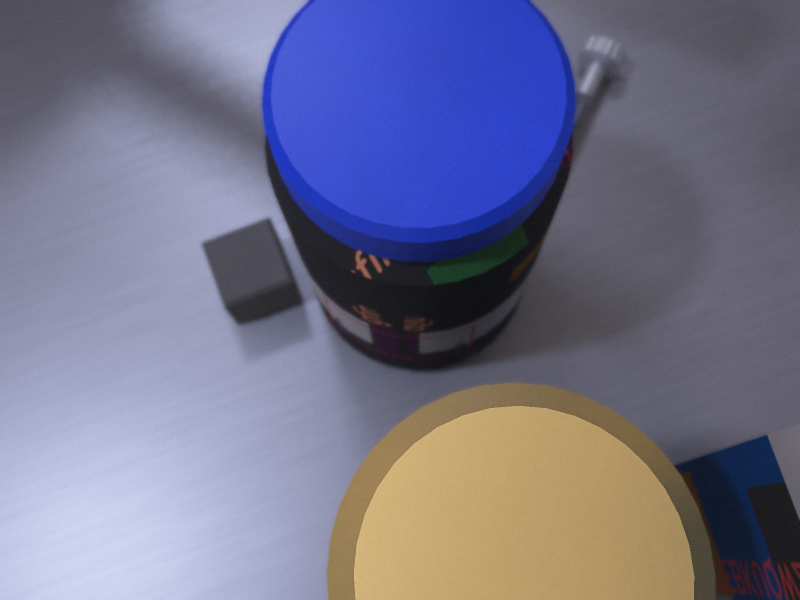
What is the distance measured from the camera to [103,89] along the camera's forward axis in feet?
0.949

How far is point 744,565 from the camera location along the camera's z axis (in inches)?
6.25

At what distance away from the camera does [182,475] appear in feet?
0.839

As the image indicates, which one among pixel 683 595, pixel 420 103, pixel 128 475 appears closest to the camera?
pixel 683 595

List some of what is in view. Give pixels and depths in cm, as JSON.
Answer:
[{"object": "bolt", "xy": [596, 68], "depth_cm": 27.6}, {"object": "block", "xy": [251, 271], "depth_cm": 25.0}]

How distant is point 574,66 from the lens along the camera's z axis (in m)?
0.288

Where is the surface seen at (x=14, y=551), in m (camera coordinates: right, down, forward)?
(-0.108, 0.071, 0.251)

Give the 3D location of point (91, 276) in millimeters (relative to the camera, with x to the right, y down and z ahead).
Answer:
(-94, -7, 272)

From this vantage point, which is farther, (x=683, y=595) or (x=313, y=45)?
(x=313, y=45)

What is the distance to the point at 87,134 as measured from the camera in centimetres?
28.5

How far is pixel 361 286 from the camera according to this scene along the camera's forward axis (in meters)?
0.182

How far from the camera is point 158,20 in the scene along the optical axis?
296 mm

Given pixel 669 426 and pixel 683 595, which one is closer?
pixel 683 595

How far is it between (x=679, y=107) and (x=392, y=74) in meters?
0.151

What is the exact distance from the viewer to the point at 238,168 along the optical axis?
0.281m

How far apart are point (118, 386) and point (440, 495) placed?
0.547 feet

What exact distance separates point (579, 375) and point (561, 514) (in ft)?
0.472

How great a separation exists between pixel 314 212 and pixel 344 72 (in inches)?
1.03
